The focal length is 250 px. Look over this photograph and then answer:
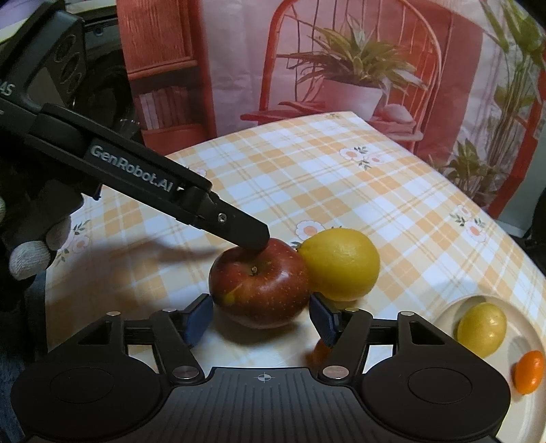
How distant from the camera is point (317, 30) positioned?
37.8cm

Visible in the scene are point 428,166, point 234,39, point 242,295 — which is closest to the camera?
point 242,295

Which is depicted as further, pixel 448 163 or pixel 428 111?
pixel 448 163

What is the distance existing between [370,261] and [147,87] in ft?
1.96

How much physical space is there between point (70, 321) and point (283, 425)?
0.24m

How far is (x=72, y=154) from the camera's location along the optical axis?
0.07 meters

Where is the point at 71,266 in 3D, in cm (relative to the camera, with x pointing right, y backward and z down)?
(-21.0, -22.3, 3.2)

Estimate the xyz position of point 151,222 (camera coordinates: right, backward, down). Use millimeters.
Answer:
(-122, -263, -17)

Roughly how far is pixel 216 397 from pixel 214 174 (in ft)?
0.98

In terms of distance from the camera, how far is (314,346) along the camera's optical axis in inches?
6.82

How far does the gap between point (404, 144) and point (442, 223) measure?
0.40m

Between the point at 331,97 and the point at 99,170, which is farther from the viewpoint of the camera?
the point at 331,97

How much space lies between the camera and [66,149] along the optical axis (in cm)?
6.9

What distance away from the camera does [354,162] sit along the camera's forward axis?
33.7 centimetres

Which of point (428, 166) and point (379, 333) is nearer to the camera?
point (379, 333)

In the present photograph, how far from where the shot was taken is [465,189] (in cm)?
60.5

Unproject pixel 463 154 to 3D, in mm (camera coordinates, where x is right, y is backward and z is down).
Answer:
(581, -529, -240)

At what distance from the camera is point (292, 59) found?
438 mm

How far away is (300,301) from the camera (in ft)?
0.44

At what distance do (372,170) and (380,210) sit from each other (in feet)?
0.28

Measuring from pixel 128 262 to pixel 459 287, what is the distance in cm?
33.4

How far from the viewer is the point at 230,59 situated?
0.44m

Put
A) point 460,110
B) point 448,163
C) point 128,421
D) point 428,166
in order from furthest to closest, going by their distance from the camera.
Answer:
point 448,163
point 460,110
point 428,166
point 128,421
